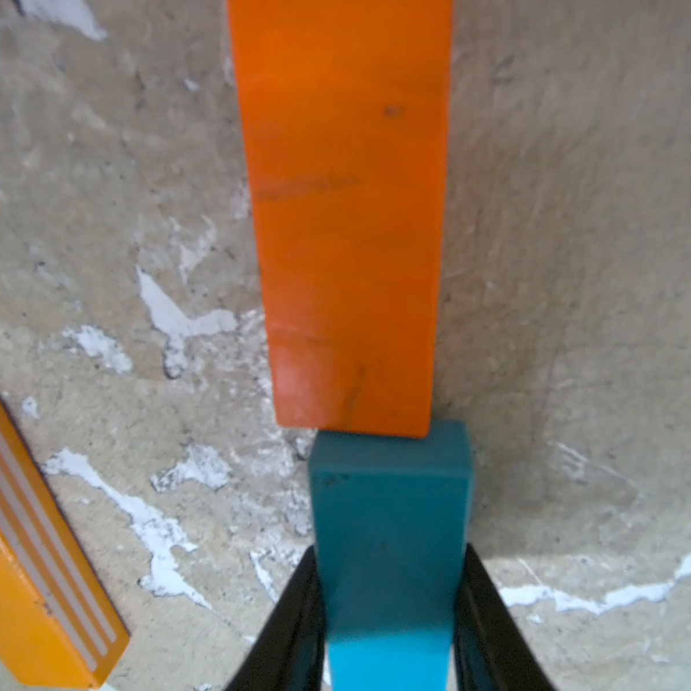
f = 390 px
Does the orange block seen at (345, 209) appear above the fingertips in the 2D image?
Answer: yep
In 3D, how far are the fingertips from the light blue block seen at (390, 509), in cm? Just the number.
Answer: 3.3
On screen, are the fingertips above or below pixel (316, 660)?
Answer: above
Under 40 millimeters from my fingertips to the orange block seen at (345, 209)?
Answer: nope
